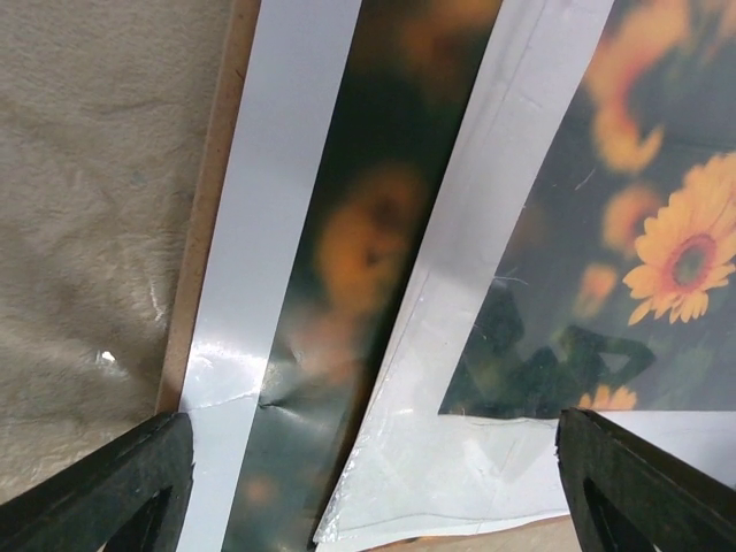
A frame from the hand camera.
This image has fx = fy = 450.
Operator: depth of the point at (536,150)
Roughly is fine. Don't use digits.
Robot: one hundred ten millimetres
Operator: Report the depth value at the point at (146,508). Roughly is fine. Don't use digits.
Robot: eighty-three millimetres
Operator: Judging from the image, how far is the point at (536,150) from the point at (177,138)? Roughly is fine. Don't use digits.
Robot: eighty-two millimetres
Operator: How far into the scene is the point at (559,490), counting from the camera? Roughly is fine. Don't use digits.
Robot: one hundred seventy-eight millimetres
Operator: Check if the point at (177,138) is closer to camera than the point at (380,490).
Robot: yep
Operator: What's the range from the camera to the point at (446,306)? Roughly is fine. Don't use digits.
Robot: one hundred seventeen millimetres
Operator: Is the camera more than 40 millimetres away from the point at (304,124)?
Robot: yep
